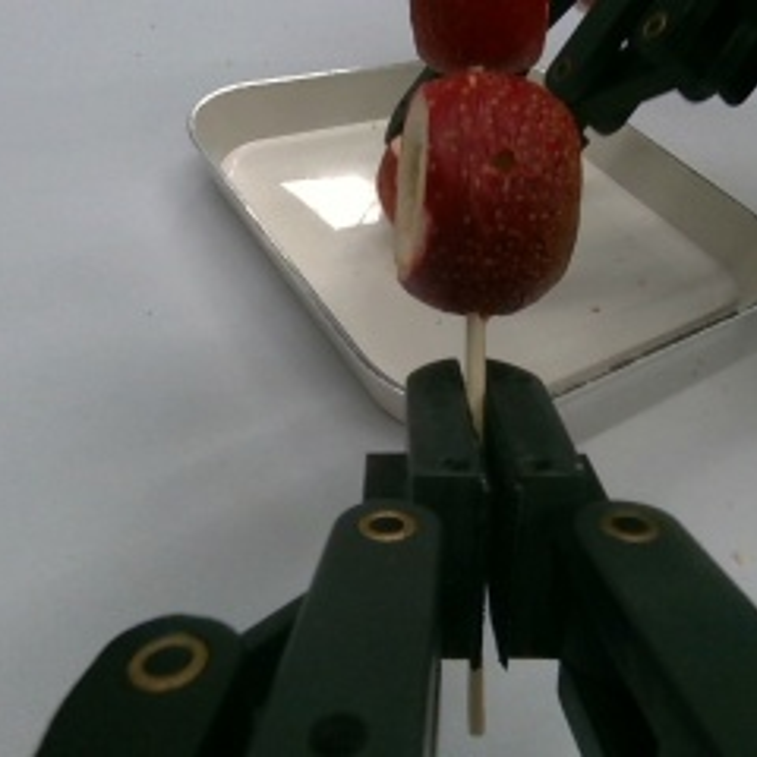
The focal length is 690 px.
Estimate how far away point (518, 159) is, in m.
0.077
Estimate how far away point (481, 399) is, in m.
0.092
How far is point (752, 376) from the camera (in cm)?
19.6
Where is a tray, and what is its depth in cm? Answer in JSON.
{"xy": [682, 263], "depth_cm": 22.4}
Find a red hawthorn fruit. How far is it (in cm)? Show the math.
Location: (493, 162)
Edges: (483, 313), (495, 74)
Span in the image = sqrt((495 - 483)**2 + (313 - 74)**2) = 239 px
True span ~ 2.8 cm
Depth = focal length * true span / span in the image = 690 * 2.8 / 239 = 8.1 cm
